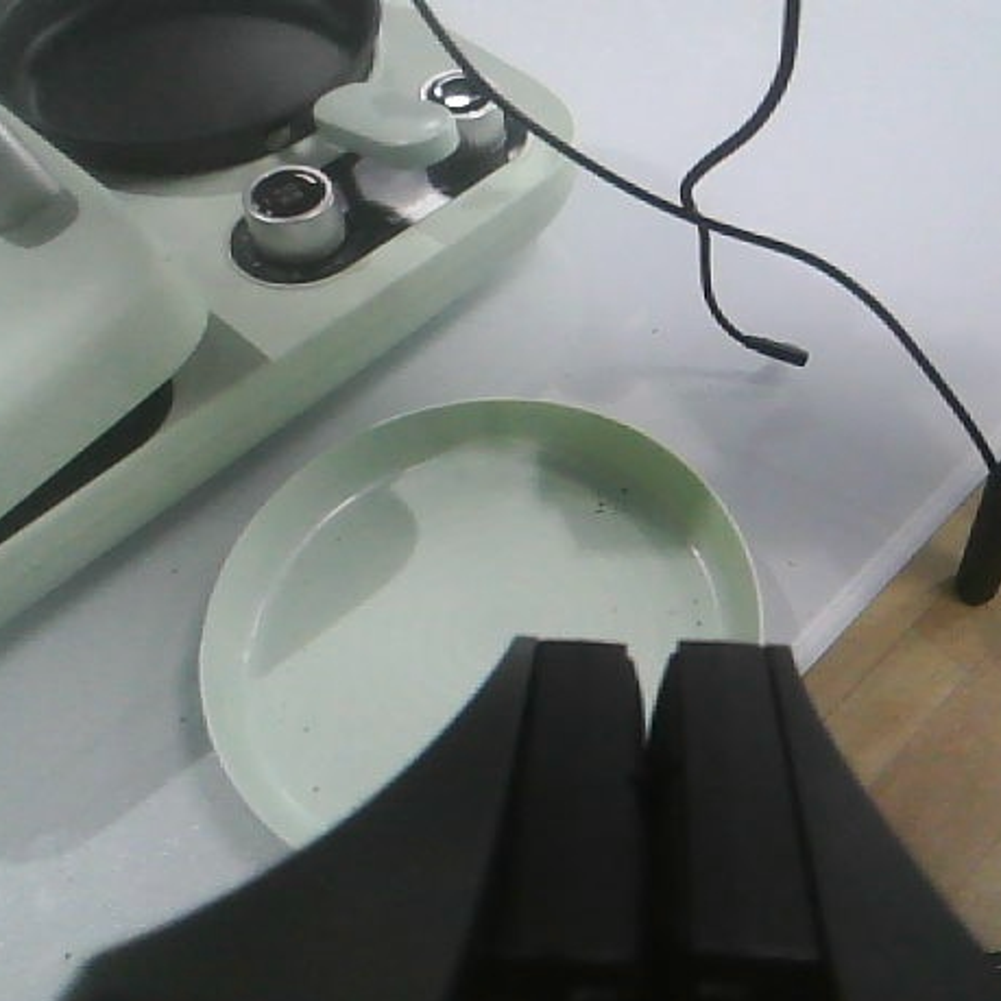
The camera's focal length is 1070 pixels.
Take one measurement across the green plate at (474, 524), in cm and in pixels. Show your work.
Actual size ~ 18.2 cm
Edges: (204, 689), (708, 487)
Size in the image = sqrt((708 - 204)**2 + (689 - 487)**2) = 543 px
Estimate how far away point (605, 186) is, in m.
0.521
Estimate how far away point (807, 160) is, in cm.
53.7
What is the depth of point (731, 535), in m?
0.381
